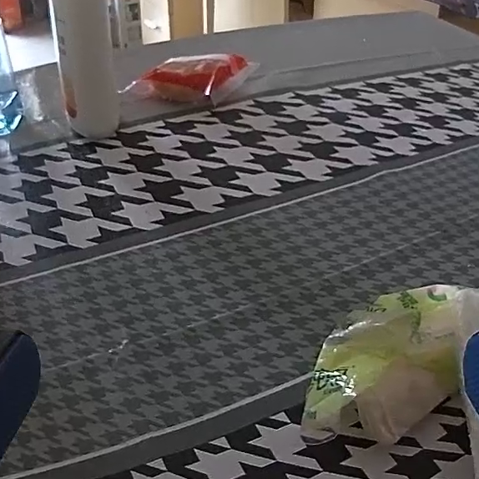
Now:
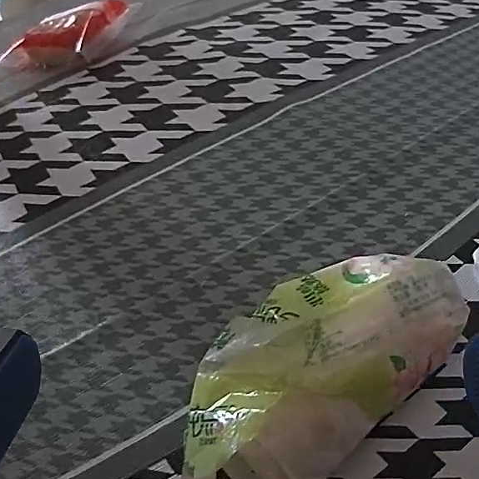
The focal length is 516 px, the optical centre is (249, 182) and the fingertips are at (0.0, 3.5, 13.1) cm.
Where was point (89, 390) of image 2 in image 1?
[223, 356]
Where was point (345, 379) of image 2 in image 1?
[432, 357]
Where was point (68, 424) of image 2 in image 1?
[204, 380]
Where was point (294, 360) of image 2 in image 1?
[402, 337]
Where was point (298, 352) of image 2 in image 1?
[405, 331]
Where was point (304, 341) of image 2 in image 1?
[410, 325]
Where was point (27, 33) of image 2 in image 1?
[156, 68]
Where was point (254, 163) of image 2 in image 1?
[355, 211]
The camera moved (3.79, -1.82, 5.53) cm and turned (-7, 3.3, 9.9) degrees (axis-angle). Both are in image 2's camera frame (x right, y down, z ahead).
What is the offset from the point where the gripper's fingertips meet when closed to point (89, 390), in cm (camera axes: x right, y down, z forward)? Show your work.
Match in image 1: (223, 356)
Lens distortion: too large to triangulate
Depth ≈ 14.6 cm
Right of the camera ≈ -5.0 cm
Down from the camera ≈ 6.5 cm
Offset = (right, down, depth) - fingertips = (-5.0, 6.5, 14.6) - (0.0, 3.5, 13.1) = (-5.0, 3.0, 1.5) cm
Would closing now pinch that exact spot? no
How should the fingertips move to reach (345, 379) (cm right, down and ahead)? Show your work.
Match in image 1: (432, 357)
Lens distortion: large, but it has little effect on this depth
Without the rotation = (432, 357) rotated by (7, -3.3, -9.9) degrees = (415, 257)
Parallax in y = 257 - 379 = -122 px
Pixels from centre = 257 - 182 = 75 px
Depth = (focal length · move down - pixels from centre · move ahead) / parallax = (516 · (-1.82) - 75 · 5.53) / (-122) = (-939.12 - 414.75) / (-122) = -1353.87 / (-122) = 11.1 cm
Right of the camera ≈ 2.2 cm
Down from the camera ≈ 4.5 cm
Offset = (right, down, depth) - fingertips = (2.2, 4.5, 11.1) - (0.0, 3.5, 13.1) = (2.2, 1.0, -2.0) cm
Would closing now pinch that exact spot? maybe
